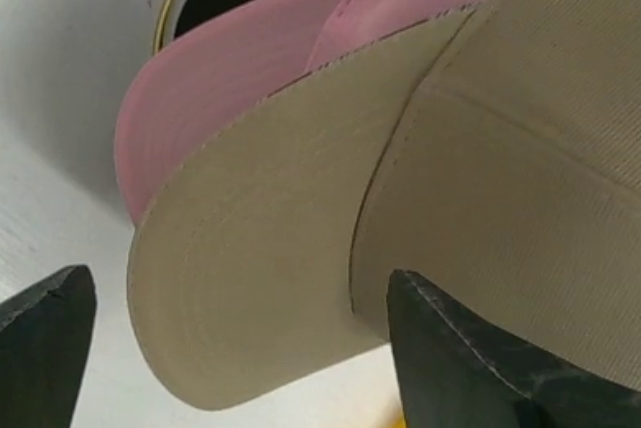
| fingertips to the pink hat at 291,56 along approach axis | 11.8 centimeters |
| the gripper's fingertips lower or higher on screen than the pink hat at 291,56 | Lower |
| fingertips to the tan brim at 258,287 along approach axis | 3.7 centimeters |
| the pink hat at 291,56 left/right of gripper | Right |
